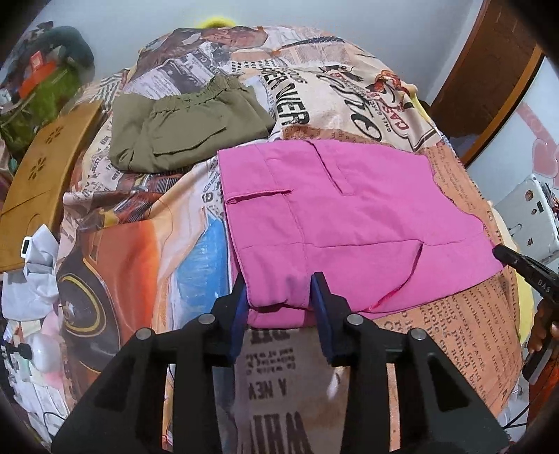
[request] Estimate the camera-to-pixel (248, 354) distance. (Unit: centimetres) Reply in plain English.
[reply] I'd estimate 11.4 centimetres.
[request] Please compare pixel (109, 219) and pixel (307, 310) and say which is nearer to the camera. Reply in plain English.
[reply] Pixel (307, 310), I think.
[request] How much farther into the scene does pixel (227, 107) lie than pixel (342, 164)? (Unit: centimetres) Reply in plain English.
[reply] Pixel (227, 107) is farther by 10.9 centimetres.
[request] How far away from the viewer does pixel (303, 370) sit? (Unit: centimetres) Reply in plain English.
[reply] It's 10.5 centimetres away.
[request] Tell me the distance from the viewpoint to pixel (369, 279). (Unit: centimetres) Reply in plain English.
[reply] 12.9 centimetres from the camera.
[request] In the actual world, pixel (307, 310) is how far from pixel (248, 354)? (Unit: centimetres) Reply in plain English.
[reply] roughly 4.6 centimetres
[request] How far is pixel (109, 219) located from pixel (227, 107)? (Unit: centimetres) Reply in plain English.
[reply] Best guess: 25.3 centimetres.
